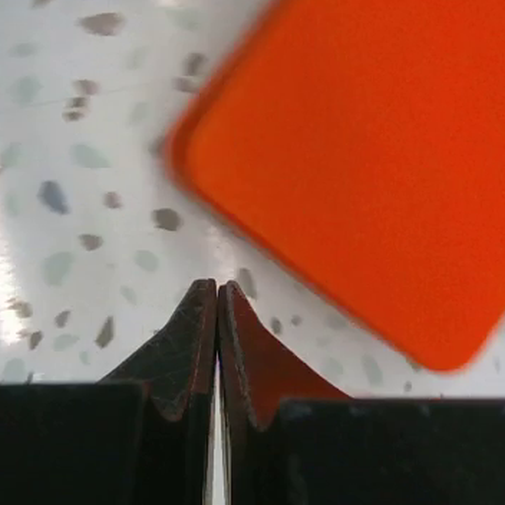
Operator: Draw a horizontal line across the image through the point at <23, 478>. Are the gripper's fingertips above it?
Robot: Yes.
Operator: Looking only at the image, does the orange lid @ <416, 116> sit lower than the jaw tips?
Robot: No.
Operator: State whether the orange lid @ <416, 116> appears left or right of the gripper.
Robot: Right.
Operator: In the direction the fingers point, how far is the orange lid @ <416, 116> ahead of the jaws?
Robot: Approximately 11.9 cm.
